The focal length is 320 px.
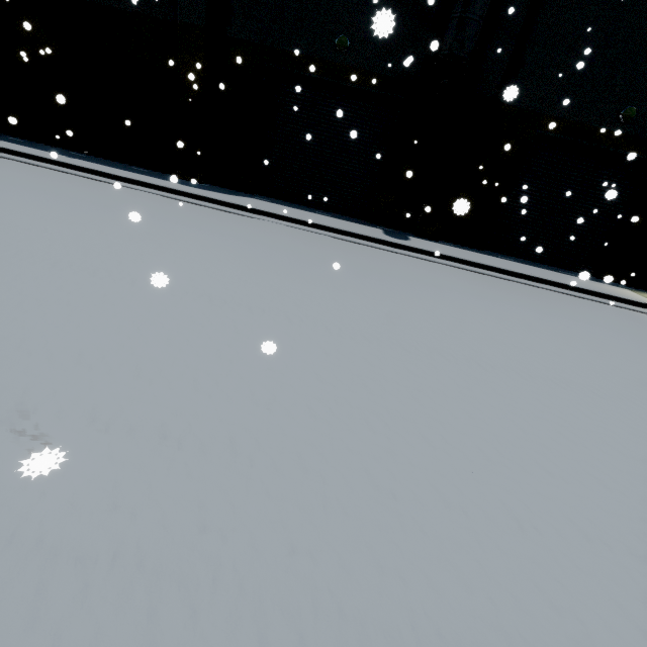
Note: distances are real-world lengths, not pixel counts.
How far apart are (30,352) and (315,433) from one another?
10.2 feet

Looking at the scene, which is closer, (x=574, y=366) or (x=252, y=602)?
(x=252, y=602)

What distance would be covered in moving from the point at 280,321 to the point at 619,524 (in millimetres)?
4450

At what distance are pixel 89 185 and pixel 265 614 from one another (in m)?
12.4

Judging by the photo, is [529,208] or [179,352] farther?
[529,208]

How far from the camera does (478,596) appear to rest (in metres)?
2.26

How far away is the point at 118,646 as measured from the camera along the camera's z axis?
1695mm

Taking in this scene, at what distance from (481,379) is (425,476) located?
2.38m

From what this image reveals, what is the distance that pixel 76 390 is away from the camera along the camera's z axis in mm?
3082

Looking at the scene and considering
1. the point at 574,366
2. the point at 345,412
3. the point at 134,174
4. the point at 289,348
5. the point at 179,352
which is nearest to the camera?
the point at 345,412

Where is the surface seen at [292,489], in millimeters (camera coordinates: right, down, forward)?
(-253, 1366, 2658)

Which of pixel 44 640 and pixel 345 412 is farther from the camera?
pixel 345 412

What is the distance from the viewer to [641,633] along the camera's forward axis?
7.51ft

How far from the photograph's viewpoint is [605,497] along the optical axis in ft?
10.9

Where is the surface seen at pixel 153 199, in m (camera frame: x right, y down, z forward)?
(-5.41, -3.93, 10.27)

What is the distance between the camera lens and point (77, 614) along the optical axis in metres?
1.76

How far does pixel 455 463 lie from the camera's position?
130 inches

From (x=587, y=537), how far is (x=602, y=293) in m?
11.5

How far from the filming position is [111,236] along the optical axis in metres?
6.76

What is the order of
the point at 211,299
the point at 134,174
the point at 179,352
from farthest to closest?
the point at 134,174, the point at 211,299, the point at 179,352

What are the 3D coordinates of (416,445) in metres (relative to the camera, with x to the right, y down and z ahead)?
(0.97, 1.27, 3.38)

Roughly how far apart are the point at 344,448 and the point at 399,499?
66 cm

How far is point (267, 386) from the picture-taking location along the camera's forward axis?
370 cm
